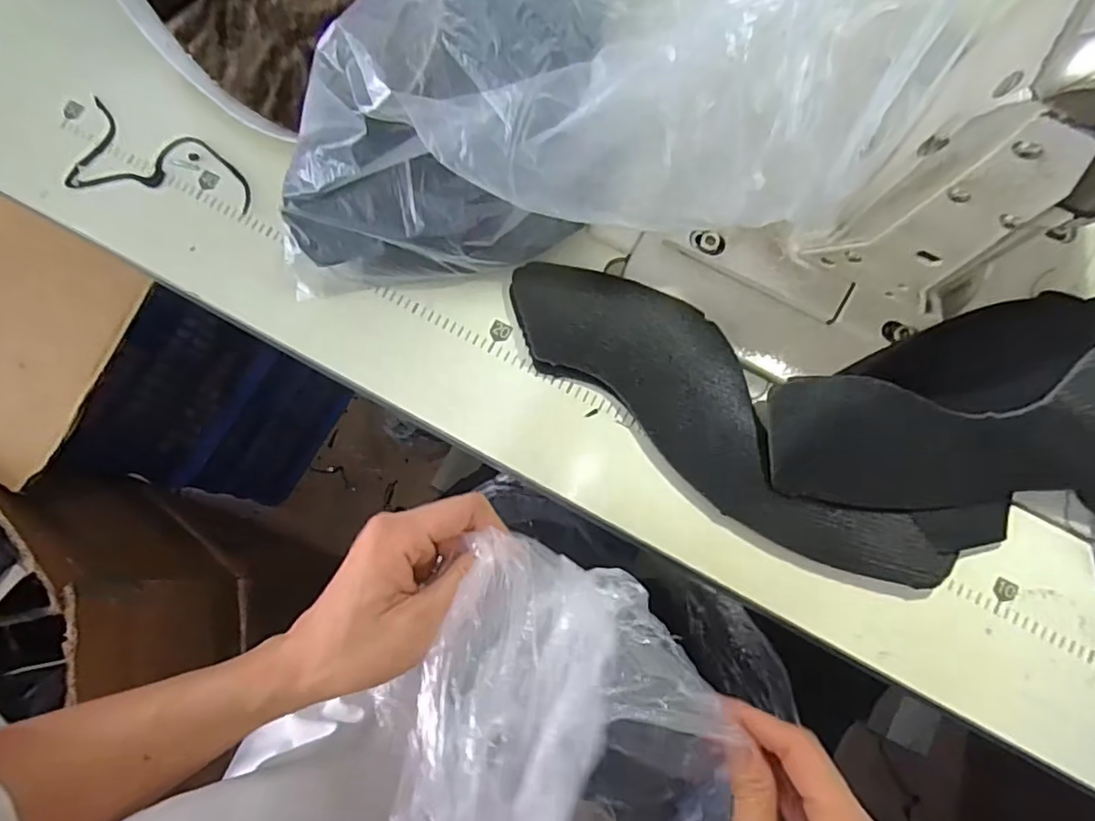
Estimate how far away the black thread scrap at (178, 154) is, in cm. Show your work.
Edges: (88, 150), (251, 209)
True size ≈ 10.4 cm
Size in the image = √((251 − 88)² + (209 − 150)²) = 173 px
Focal length ≈ 620 px
Distance from the camera = focal length × true size ÷ size in the image = 620 × 10.4 ÷ 173 = 37.3 cm
